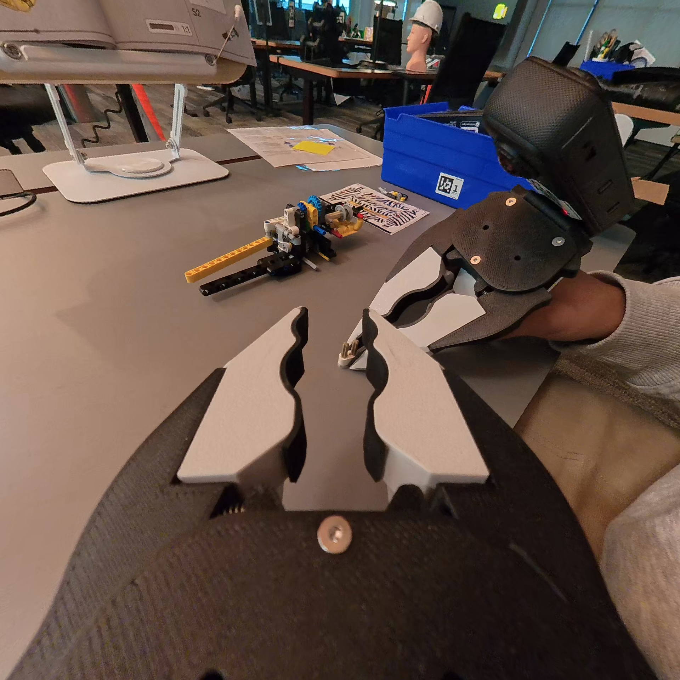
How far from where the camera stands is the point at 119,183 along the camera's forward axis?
0.41 metres

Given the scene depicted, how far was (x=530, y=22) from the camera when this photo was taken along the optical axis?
16.382 ft

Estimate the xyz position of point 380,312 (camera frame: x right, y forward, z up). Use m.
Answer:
(0.030, 0.210, 0.020)

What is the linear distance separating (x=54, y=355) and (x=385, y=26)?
4.39m

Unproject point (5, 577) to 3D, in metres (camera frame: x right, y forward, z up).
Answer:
(-0.151, 0.129, -0.107)

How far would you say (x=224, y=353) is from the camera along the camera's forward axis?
0.23 m

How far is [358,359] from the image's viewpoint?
0.22 meters

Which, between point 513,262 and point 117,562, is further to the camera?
point 513,262

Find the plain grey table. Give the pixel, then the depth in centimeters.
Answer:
[110,331], 23.0 centimeters

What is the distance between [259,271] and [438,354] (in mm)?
186

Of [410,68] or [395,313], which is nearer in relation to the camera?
[395,313]

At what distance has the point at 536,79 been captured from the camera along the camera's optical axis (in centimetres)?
10.4

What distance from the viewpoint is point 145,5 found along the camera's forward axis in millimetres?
306

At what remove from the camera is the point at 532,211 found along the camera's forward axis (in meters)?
0.17

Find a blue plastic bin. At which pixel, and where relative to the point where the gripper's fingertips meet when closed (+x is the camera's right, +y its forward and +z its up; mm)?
(423,154), offset (131, 297, 277)

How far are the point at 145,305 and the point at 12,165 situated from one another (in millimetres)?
426

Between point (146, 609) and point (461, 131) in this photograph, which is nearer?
point (146, 609)

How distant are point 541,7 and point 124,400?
8.18 m

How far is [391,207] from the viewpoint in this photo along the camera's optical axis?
44.4cm
